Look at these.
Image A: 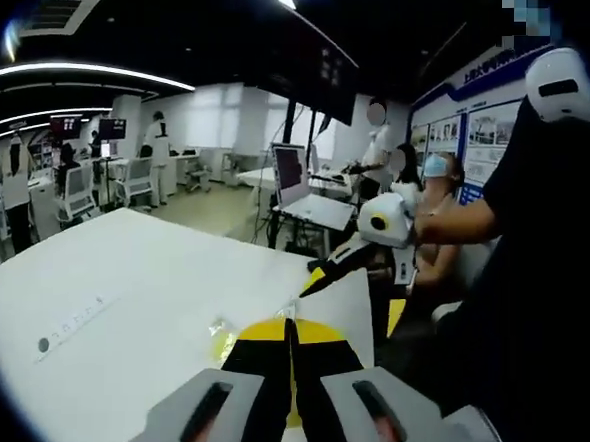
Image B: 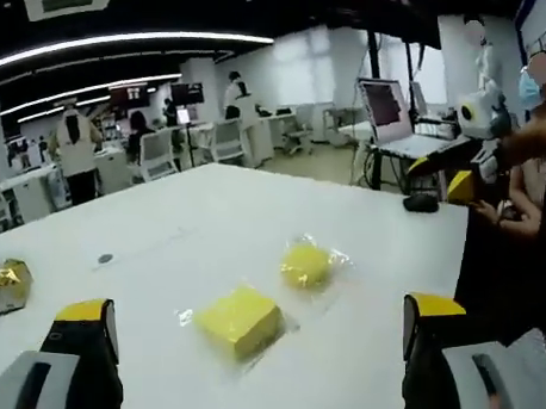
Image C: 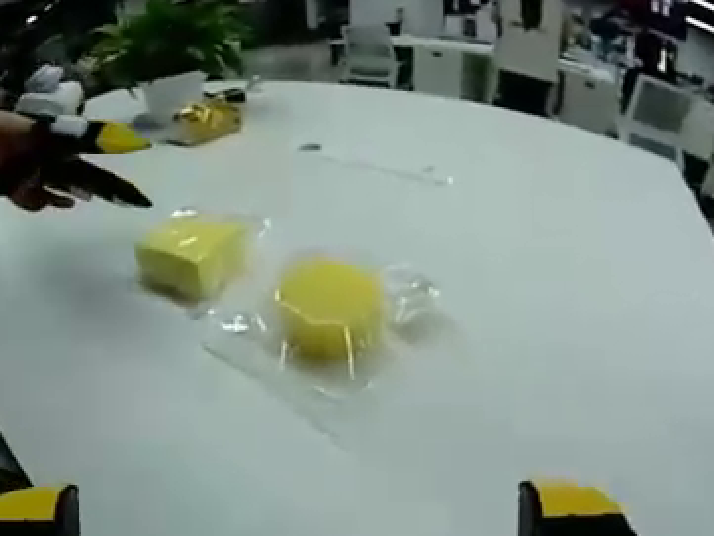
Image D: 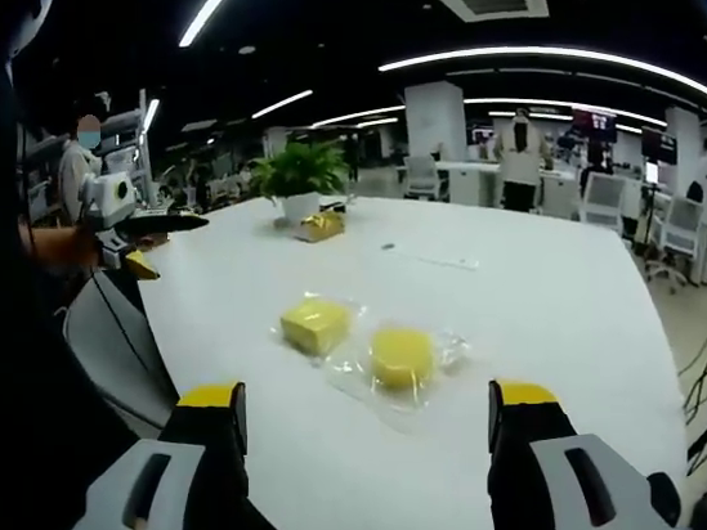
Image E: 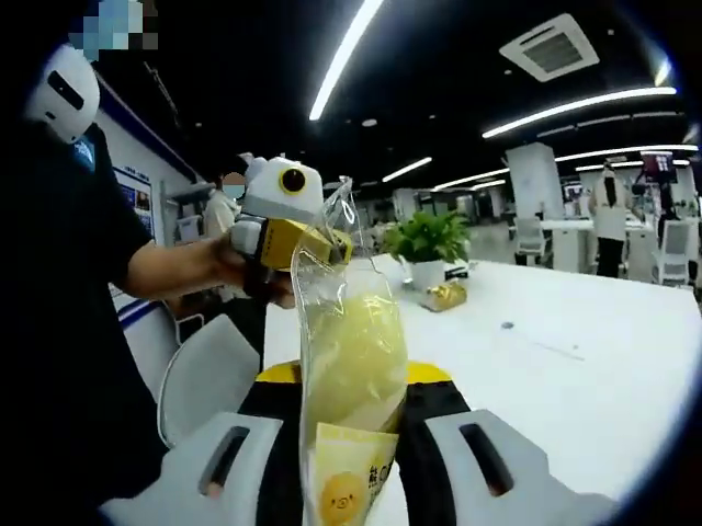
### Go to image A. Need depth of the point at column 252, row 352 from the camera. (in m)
Roughly 0.07 meters from the viewpoint.

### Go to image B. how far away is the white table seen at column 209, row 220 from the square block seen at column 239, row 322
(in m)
Roughly 0.42 meters in a straight line.

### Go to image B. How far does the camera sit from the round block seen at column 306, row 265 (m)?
About 0.39 meters from the camera.

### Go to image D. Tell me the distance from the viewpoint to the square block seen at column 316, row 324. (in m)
0.39 meters from the camera.

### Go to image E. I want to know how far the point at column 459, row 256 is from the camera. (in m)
The camera is 0.88 meters from the point at column 459, row 256.

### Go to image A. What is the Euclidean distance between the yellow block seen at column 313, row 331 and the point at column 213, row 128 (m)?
I get 5.67 meters.

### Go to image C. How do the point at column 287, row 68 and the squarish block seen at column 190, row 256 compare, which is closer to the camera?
It's the squarish block seen at column 190, row 256.

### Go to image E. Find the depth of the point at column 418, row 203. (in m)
Roughly 5.51 meters.

